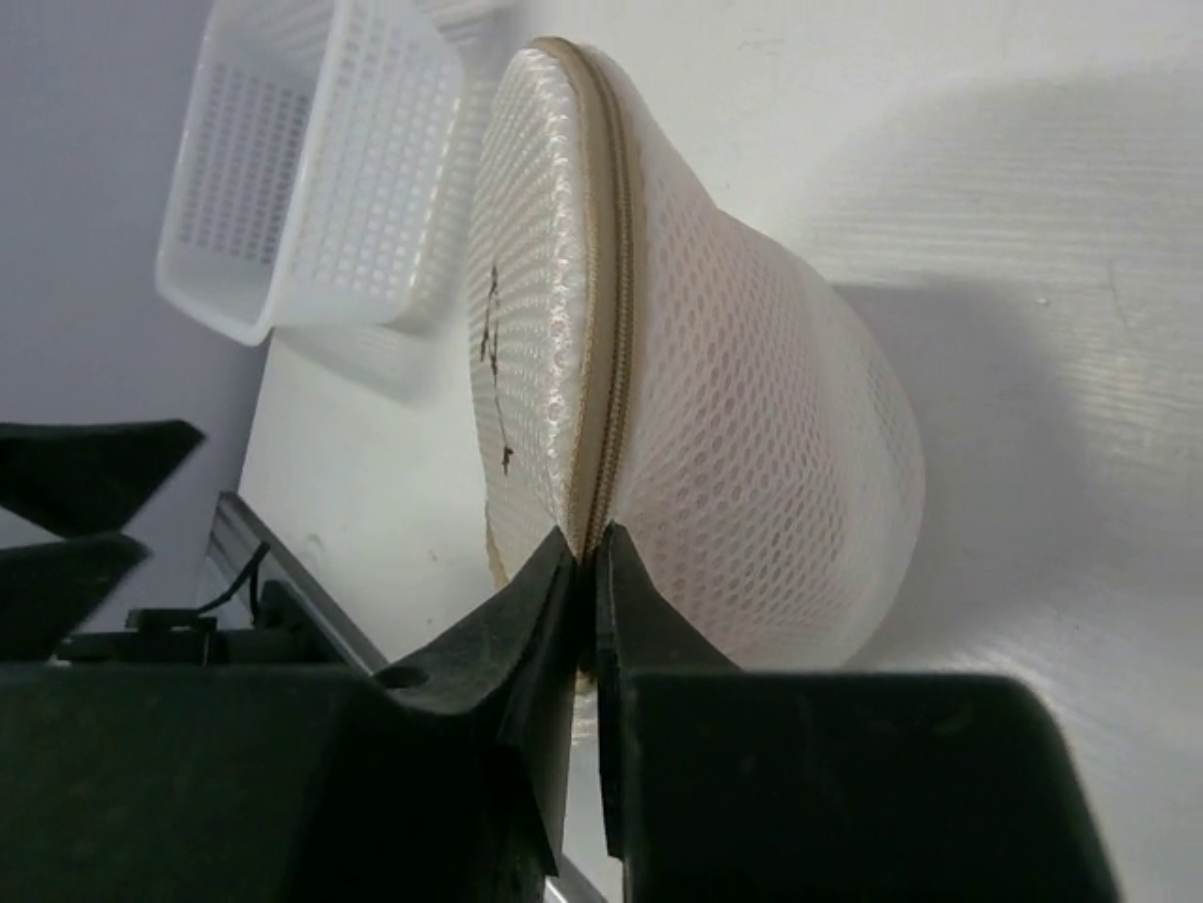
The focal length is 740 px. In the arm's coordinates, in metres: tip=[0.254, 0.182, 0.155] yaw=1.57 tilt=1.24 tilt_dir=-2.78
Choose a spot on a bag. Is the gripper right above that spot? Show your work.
Bag: at (679, 386)
Going straight down, the gripper lands at: (918, 565)
Error right in the image ~ 0.023 m (as if seen from straight overhead; perspective puts the point's pixel left of the landing spot)
Error up in the image ~ 0.027 m
Image right, in the arm's axes = (cos(yaw), sin(yaw)) = (cos(1.57), sin(1.57)) = (0.001, 1.000)
Image up, in the arm's axes = (-sin(yaw), cos(yaw)) = (-1.000, 0.001)
Move = error right * image right + error up * image up = 0.023 * (0.001, 1.000) + 0.027 * (-1.000, 0.001) = (-0.027, 0.023) m
Target = tip + move = (0.254, 0.182) + (-0.027, 0.023) = (0.227, 0.205) m
Distance to move = sqrt((-0.027)**2 + 0.023**2) = 0.035 m
Lined up (within 0.02 m)? 0.035 >= 0.02, so no
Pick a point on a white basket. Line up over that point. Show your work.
White basket: at (324, 98)
Going straight down, the gripper lands at: (918, 565)
Error right in the image ~ -0.271 m
Error up in the image ~ 0.269 m
Image right, in the arm's axes = (cos(yaw), sin(yaw)) = (cos(1.57), sin(1.57)) = (0.001, 1.000)
Image up, in the arm's axes = (-sin(yaw), cos(yaw)) = (-1.000, 0.001)
Move = error right * image right + error up * image up = -0.271 * (0.001, 1.000) + 0.269 * (-1.000, 0.001) = (-0.269, -0.271) m
Target = tip + move = (0.254, 0.182) + (-0.269, -0.271) = (-0.015, -0.089) m
Distance to move = sqrt((-0.269)**2 + (-0.271)**2) = 0.382 m
Lined up before the move (within 0.02 m)? 0.382 >= 0.02, so no
